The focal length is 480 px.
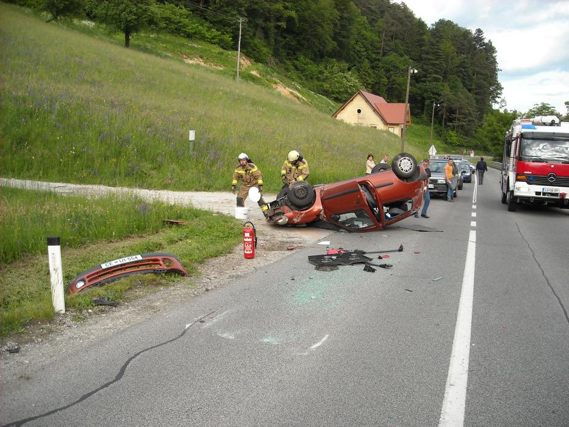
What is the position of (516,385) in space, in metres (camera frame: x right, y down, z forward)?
(1.90, 1.41, 3.94)

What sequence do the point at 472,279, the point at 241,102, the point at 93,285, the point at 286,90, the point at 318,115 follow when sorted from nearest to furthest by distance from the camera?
the point at 93,285 < the point at 472,279 < the point at 241,102 < the point at 318,115 < the point at 286,90

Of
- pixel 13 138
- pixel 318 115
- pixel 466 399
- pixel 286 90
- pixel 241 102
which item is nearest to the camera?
pixel 466 399

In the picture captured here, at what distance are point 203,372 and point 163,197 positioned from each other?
1084cm

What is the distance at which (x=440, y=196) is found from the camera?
23.4 m

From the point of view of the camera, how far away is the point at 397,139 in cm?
5784

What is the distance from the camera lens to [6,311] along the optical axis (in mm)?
5164

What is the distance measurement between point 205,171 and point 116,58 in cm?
2103

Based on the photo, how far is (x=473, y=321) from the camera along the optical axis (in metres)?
5.50

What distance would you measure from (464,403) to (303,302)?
2697 mm

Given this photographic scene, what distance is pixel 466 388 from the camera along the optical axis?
12.7 ft

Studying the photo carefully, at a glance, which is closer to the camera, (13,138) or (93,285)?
(93,285)

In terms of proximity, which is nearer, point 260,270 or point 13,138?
point 260,270

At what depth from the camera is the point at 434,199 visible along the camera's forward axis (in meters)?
22.5

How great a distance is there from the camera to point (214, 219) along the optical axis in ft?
36.5

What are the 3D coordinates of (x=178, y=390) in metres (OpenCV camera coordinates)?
(-0.82, 1.38, 3.75)

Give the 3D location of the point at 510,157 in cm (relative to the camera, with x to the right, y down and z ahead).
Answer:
(880, -217, 1875)

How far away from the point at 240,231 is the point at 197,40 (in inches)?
2452

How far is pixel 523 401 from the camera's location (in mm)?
3689

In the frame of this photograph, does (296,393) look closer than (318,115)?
Yes

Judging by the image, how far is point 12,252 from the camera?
7254 mm

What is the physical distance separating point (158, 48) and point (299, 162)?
4907 centimetres

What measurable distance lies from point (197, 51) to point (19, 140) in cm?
4811
